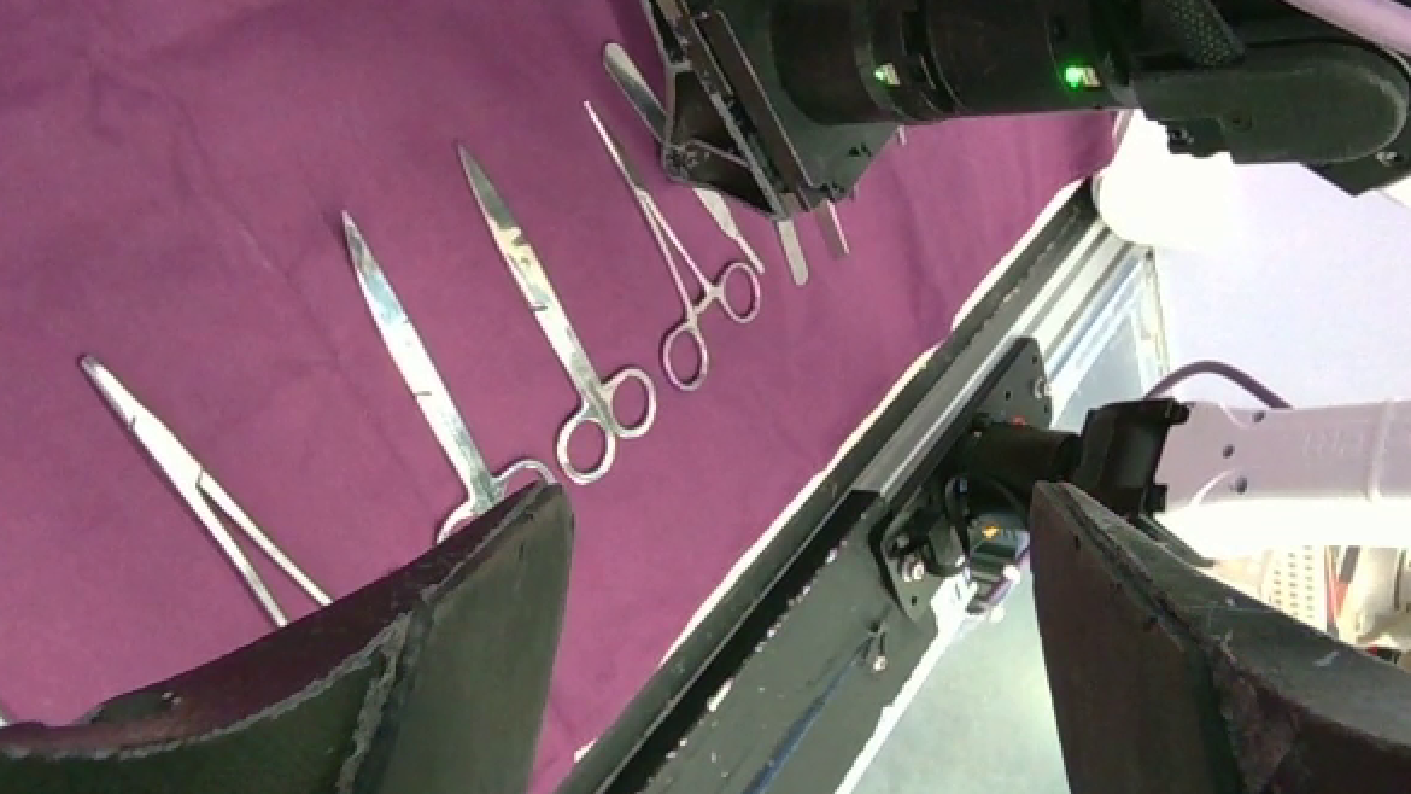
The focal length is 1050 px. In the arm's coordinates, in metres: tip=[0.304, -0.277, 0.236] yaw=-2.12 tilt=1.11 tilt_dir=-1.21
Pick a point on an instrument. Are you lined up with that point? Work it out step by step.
Instrument: pixel (194, 483)
Going straight down, the gripper lands at: (188, 381)
Offset right in the picture: about 0.001 m
Offset up in the picture: about -0.029 m
Picture right, in the arm's axes = (cos(yaw), sin(yaw)) = (cos(-2.12), sin(-2.12)) = (-0.522, -0.853)
Picture up, in the arm's axes = (-sin(yaw), cos(yaw)) = (0.853, -0.522)
Move = offset right * picture right + offset up * picture up = 0.001 * (-0.522, -0.853) + (-0.029) * (0.853, -0.522) = (-0.025, 0.014) m
Target = tip + move = (0.304, -0.277) + (-0.025, 0.014) = (0.279, -0.263) m
Length of the move = sqrt((-0.025)^2 + 0.014^2) = 0.029 m
Lined up (within 0.02 m)? 0.029 >= 0.02, so no
